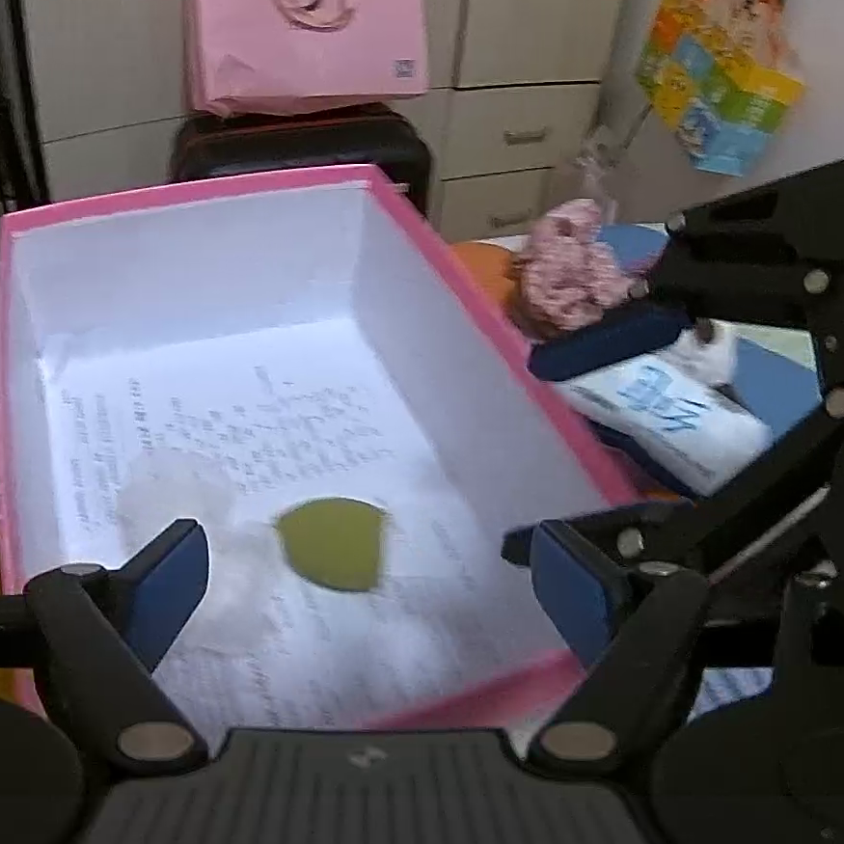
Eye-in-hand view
- Would shoving the tissue pack leftward bring it closer to the middle of the picture?
- Yes.
- To help a person at the camera spot the green egg-shaped sponge, should I tell them it's right or left of the tissue pack?
- Left.
